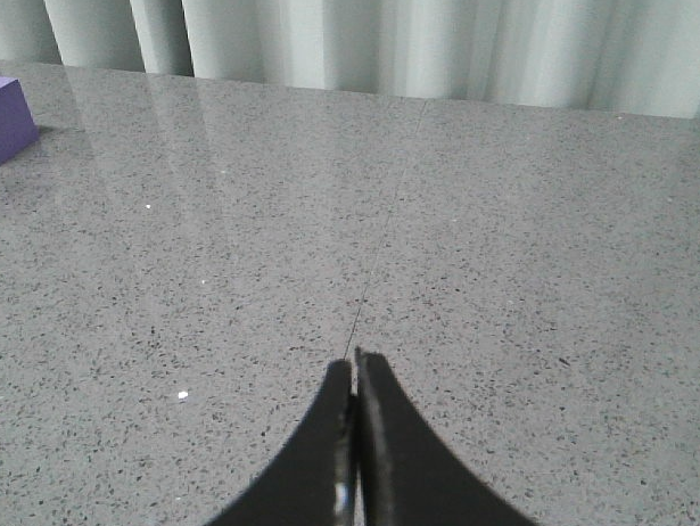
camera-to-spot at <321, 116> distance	580 mm
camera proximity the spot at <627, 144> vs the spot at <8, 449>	The spot at <8, 449>
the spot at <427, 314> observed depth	354 mm
